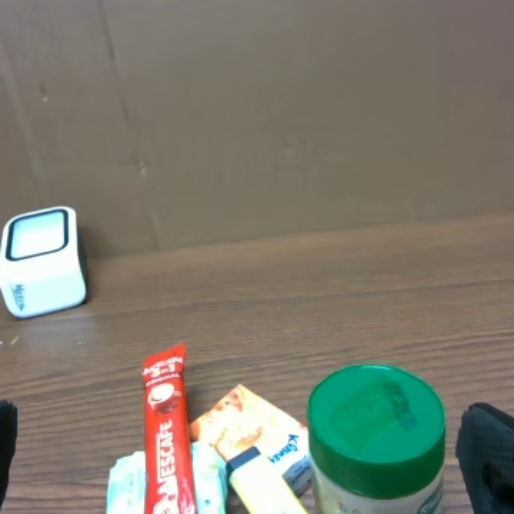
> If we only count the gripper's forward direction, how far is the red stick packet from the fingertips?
roughly 12.5 cm
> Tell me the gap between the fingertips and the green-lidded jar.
roughly 14.6 cm
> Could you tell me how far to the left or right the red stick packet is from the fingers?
left: 4.2 cm
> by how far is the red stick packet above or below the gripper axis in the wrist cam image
down: 14.4 cm
